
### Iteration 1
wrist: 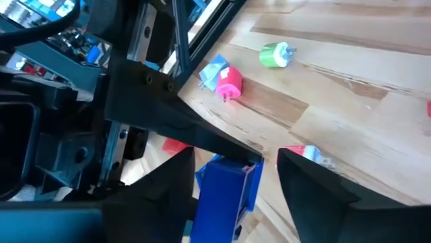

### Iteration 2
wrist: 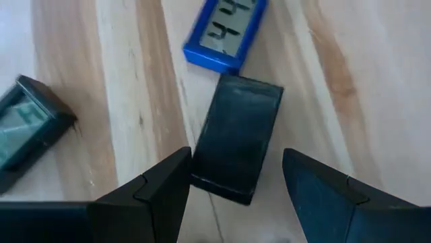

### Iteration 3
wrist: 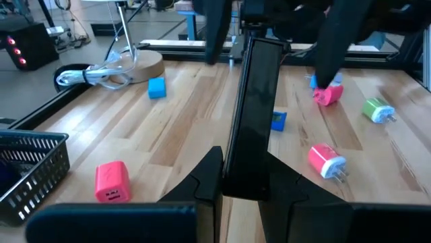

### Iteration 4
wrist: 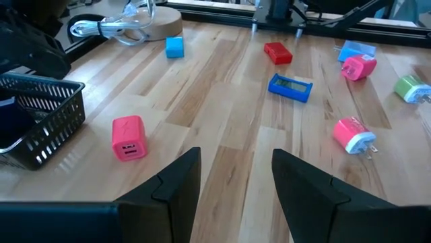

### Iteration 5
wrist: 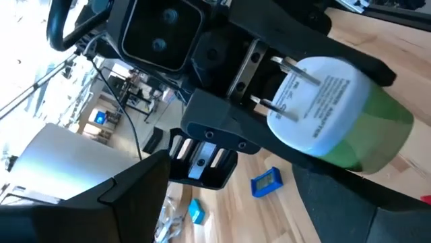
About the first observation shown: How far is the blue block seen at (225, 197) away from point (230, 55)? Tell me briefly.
About 38.2 cm.
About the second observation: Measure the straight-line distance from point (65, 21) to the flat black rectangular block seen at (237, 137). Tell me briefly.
Around 13.9 cm, point to point.
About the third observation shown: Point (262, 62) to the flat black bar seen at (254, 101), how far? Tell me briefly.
~1.6 cm
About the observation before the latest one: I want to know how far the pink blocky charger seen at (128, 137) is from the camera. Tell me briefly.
That's 23.2 cm.
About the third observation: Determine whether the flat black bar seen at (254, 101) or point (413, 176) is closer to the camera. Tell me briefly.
It's the flat black bar seen at (254, 101).
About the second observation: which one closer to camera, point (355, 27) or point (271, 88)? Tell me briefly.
Point (271, 88) sits closer.
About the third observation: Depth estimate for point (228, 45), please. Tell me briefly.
Close to 64.8 cm.
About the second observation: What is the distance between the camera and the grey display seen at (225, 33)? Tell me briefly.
Looks like 12.5 cm.
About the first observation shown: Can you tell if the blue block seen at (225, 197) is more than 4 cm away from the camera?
yes
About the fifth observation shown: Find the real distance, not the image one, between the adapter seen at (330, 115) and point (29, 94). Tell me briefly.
approx 373.1 cm
